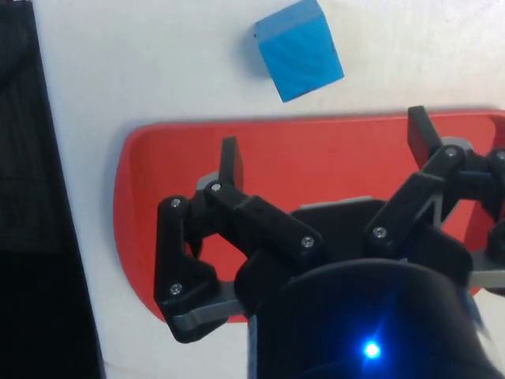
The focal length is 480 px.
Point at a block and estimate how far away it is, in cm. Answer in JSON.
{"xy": [295, 43], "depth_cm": 33.6}
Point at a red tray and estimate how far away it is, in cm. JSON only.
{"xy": [301, 162], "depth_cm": 44.7}
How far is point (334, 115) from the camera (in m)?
0.425
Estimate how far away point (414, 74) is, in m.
0.406
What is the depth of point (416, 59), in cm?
39.8
